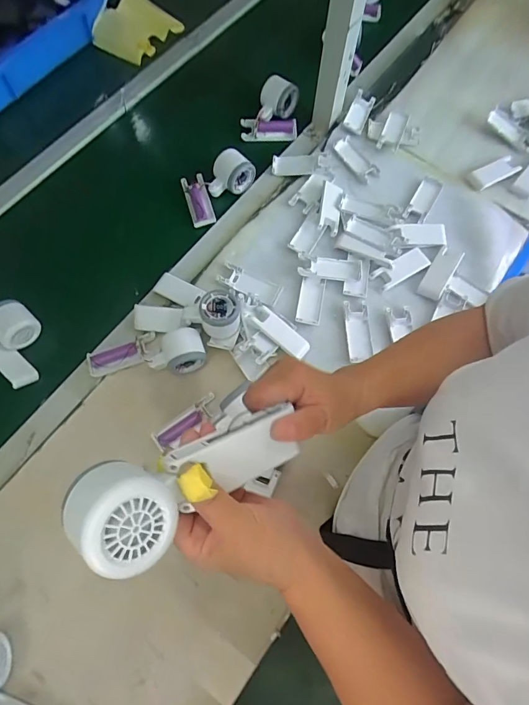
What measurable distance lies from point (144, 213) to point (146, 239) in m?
0.05

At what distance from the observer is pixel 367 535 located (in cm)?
41.3

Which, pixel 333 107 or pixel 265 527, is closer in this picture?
pixel 265 527

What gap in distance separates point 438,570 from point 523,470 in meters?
0.07

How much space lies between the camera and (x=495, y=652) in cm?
20.2

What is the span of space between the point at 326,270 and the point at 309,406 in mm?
394

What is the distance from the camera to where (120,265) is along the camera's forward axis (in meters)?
0.82

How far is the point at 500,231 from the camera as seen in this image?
2.372ft

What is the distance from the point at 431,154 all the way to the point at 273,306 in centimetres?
44.2

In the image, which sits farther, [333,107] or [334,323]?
[333,107]

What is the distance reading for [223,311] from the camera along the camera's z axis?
59.7cm

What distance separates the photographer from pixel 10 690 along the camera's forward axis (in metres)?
0.49

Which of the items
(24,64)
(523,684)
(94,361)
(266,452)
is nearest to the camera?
(523,684)

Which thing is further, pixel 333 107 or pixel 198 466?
pixel 333 107

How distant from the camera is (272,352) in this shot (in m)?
0.62

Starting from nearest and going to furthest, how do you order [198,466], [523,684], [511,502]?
1. [523,684]
2. [511,502]
3. [198,466]

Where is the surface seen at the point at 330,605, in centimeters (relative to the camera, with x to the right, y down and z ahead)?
(4.6, 17.7, 28.9)

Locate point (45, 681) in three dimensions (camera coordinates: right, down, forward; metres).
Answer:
(-0.263, 0.395, 0.497)

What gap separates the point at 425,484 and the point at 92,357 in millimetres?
500

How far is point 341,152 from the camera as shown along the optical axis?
0.77m

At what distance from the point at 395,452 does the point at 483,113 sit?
0.98 meters

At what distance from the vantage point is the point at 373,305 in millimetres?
665

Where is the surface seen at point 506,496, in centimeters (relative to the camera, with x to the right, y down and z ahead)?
(13.3, 7.9, 22.8)
